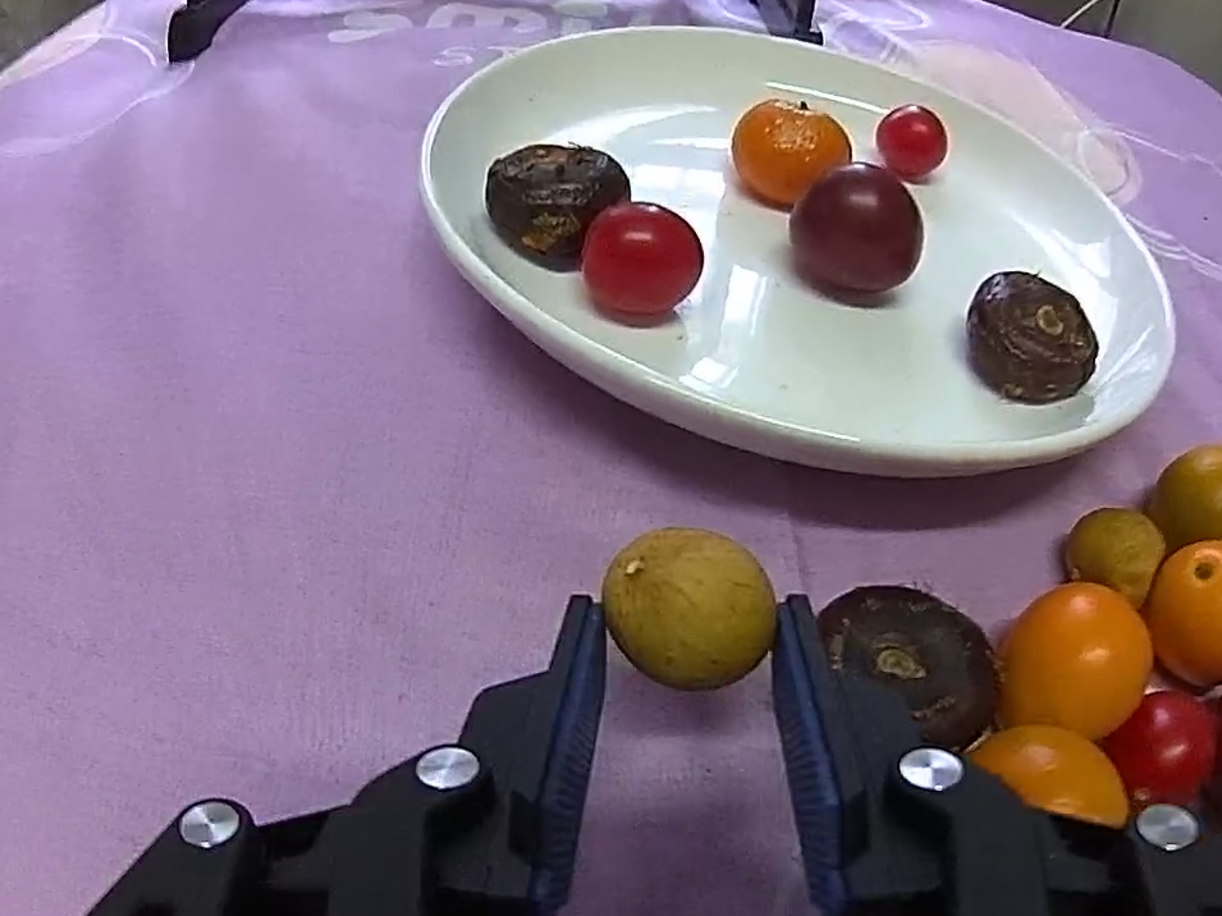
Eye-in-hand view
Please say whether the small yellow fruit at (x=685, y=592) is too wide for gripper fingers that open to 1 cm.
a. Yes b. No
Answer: a
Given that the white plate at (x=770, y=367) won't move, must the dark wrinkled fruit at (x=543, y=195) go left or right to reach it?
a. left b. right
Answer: b
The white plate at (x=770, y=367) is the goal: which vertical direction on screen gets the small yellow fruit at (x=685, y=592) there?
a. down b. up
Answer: b
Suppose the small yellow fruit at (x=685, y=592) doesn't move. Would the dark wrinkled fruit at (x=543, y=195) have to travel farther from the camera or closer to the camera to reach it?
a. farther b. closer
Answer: b
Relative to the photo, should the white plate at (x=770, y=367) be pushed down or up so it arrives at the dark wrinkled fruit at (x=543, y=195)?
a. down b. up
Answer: b
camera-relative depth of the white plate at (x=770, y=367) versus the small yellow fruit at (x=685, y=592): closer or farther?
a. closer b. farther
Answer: b
